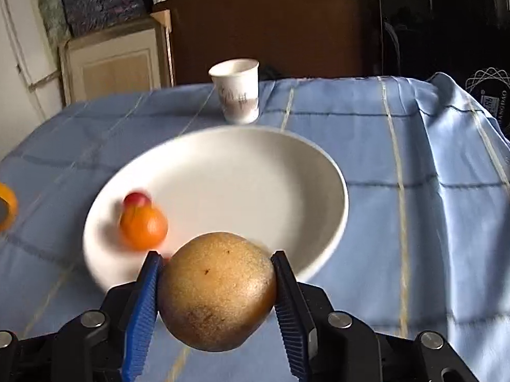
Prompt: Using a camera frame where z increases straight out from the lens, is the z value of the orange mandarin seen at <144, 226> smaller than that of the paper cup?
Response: yes

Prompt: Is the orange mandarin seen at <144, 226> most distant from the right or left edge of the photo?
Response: right

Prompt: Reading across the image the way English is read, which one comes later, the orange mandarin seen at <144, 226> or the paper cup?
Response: the paper cup

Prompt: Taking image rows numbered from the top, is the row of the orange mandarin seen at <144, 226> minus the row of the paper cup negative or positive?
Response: positive

